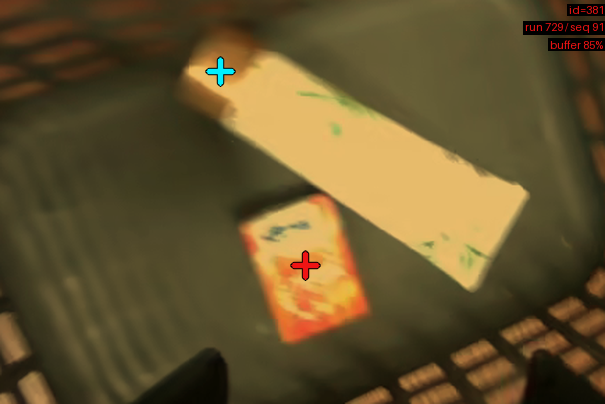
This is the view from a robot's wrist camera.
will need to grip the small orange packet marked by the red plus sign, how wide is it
About 5.3 centimeters
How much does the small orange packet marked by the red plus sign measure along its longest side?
About 7.8 centimeters
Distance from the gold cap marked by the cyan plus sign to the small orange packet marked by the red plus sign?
About 11.3 centimeters
